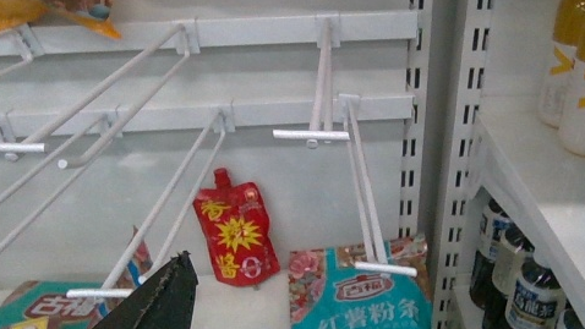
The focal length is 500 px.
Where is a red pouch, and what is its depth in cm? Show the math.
Pixel: (231, 212)
Endpoints: (206, 236), (268, 217)
Size in the image = √((268 - 206)² + (236 - 217)²) = 65 px
Physical size ≈ 8.8 cm
Distance from the camera = focal length × physical size / size in the image = 500 × 8.8 / 65 = 67.7 cm
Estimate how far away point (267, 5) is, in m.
0.533
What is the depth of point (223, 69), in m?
0.565
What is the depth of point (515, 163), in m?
0.518
